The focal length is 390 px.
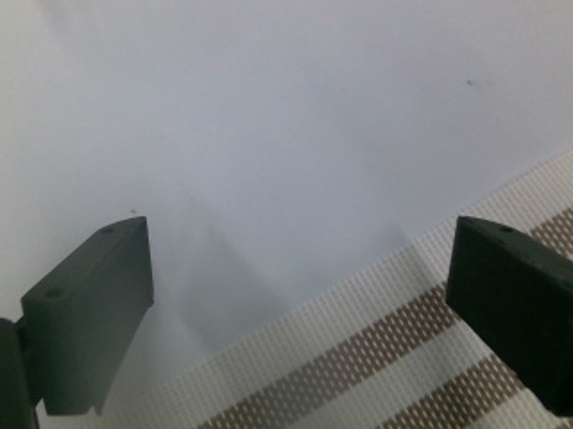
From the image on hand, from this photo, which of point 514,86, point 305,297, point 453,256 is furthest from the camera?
point 514,86

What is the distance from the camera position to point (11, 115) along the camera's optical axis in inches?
4.88

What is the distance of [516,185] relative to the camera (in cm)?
12.5

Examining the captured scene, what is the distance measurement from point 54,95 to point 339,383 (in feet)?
0.421

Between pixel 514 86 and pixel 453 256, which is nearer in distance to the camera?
pixel 453 256

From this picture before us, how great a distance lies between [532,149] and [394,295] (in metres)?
0.067

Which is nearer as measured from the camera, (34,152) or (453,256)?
(453,256)

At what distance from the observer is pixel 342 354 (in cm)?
11.0

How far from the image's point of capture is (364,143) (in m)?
0.127

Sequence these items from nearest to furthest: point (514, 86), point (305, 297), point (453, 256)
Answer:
point (453, 256), point (305, 297), point (514, 86)

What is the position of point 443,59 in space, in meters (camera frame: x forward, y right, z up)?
(0.136, 0.054, 0.053)

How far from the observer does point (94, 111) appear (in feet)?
0.412

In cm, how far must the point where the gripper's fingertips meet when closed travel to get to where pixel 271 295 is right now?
1.9

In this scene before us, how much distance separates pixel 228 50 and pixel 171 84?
0.076 feet

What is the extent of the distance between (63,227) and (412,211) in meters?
0.107

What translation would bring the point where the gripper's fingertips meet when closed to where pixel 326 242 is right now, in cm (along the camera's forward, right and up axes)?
(0.5, 1.0, -0.2)

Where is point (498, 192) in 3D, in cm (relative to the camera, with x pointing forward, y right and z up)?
(12.4, 6.6, 0.7)

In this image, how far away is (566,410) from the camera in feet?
0.220

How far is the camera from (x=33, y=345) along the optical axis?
0.060 meters

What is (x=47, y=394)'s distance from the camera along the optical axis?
0.205ft

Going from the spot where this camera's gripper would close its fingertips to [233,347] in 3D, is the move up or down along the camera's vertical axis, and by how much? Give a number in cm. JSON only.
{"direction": "down", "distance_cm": 3.1}

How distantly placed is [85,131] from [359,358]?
0.110 m

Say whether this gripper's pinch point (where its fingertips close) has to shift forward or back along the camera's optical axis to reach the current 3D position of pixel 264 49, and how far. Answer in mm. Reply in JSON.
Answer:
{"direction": "forward", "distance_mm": 22}

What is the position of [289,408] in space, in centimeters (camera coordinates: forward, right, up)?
(10.6, 0.1, -5.3)

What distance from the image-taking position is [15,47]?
131 mm

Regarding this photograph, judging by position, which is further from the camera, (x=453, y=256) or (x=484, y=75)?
(x=484, y=75)

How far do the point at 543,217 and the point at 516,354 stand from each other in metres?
0.064
